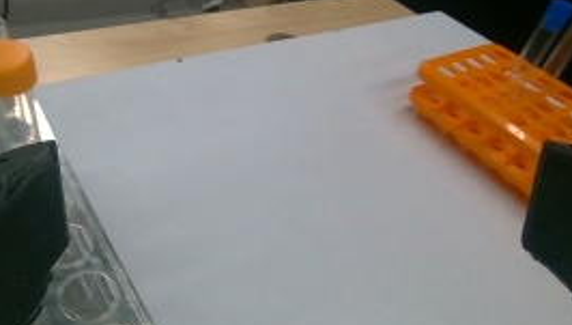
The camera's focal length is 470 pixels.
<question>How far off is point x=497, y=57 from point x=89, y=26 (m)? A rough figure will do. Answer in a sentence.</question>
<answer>The 3D distance between point x=89, y=26 and point x=497, y=57 comes to 1.56 m.</answer>
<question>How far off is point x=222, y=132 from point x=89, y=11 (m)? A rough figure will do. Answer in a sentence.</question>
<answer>The 3D distance between point x=89, y=11 and point x=222, y=132 comes to 1.64 m.</answer>
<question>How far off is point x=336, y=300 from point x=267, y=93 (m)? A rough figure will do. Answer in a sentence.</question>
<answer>The 3D distance between point x=267, y=93 and point x=336, y=300 comes to 0.19 m.</answer>
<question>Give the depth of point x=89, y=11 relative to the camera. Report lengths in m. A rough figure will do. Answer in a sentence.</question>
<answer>The camera sees point x=89, y=11 at a depth of 1.72 m.</answer>
